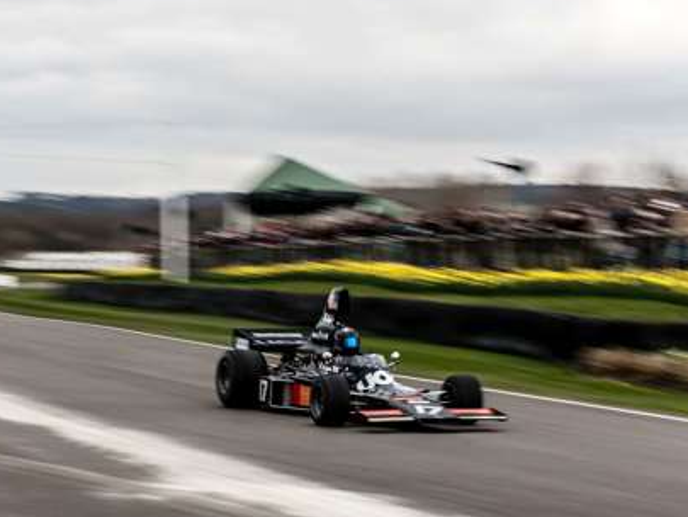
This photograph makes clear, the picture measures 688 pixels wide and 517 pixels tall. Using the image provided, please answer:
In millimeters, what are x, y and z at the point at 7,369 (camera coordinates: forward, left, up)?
(18448, 3827, -1266)

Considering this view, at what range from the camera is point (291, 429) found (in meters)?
12.6

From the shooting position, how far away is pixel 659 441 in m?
11.9

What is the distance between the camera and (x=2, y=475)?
9691 mm

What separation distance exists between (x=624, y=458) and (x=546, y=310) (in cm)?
1005

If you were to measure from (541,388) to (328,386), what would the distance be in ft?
15.1

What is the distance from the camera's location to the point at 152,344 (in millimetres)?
23546

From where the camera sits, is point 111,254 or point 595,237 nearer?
point 595,237

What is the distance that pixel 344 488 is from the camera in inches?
362

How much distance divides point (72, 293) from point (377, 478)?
32.4 metres

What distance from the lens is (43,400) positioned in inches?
582

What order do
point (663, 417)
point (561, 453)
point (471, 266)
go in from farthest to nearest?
point (471, 266) → point (663, 417) → point (561, 453)

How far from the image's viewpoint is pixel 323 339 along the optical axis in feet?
44.9

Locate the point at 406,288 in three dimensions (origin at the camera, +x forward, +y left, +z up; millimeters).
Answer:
(33292, -1300, -615)

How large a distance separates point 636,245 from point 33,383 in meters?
12.2

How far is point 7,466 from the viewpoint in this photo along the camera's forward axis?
1008cm

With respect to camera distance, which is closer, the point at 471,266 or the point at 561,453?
the point at 561,453

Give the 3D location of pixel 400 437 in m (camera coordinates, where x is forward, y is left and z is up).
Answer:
(12.09, -0.42, -1.35)

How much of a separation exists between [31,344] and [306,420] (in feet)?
34.9

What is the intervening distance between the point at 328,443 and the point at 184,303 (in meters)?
22.3

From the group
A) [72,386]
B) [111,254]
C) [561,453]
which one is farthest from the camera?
[111,254]

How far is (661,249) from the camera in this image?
81.2ft

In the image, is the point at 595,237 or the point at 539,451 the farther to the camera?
the point at 595,237
